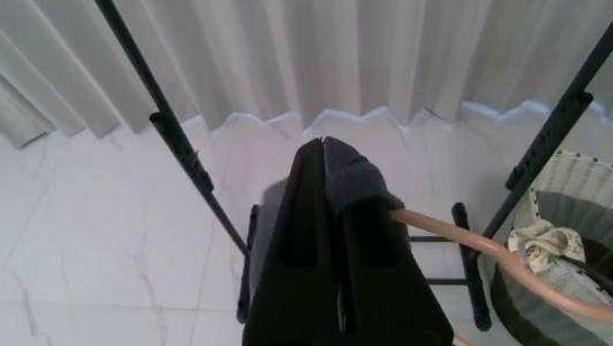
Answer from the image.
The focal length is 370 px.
How far from the camera would you say point x=471, y=305 is?
The camera's distance to point x=471, y=305 comes out to 1.15 meters.
Distance from point x=221, y=52 to point x=533, y=136?
The distance separating point x=533, y=136 and point x=221, y=52 is roughly 1.24 meters.
Let me know the depth of point x=133, y=150.
Point x=133, y=150 appears at a camera distance of 1.61 meters.
What depth would a depth sensor at the camera report for point x=120, y=120?
Measured from the camera, point x=120, y=120 is 1.68 meters away.
How far off is point x=154, y=186 from whoever took this picture?
Seen from the camera, point x=154, y=186 lies at a depth of 1.50 meters.
What's the range from the camera to point x=533, y=136?
Point x=533, y=136 has a depth from the camera of 1.46 meters.
